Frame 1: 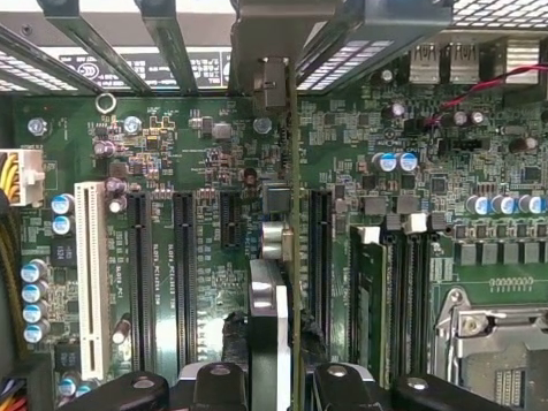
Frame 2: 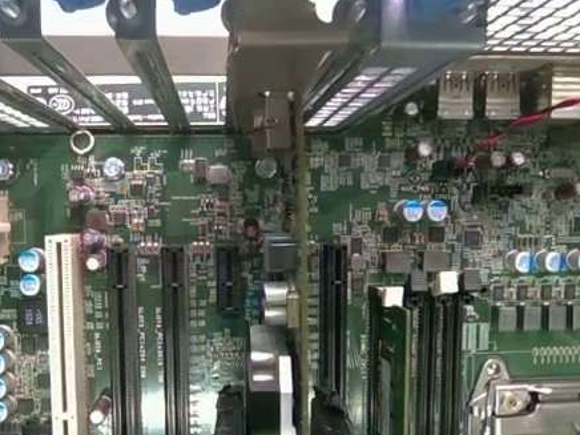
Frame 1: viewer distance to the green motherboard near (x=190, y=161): 20.3 cm
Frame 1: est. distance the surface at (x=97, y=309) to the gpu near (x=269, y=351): 9.7 cm
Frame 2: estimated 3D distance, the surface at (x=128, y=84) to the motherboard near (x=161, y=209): 7.5 cm
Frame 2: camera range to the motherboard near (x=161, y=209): 19.9 cm
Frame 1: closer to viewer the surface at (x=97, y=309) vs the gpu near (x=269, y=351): the gpu near (x=269, y=351)
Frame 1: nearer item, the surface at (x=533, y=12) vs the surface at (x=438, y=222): the surface at (x=533, y=12)
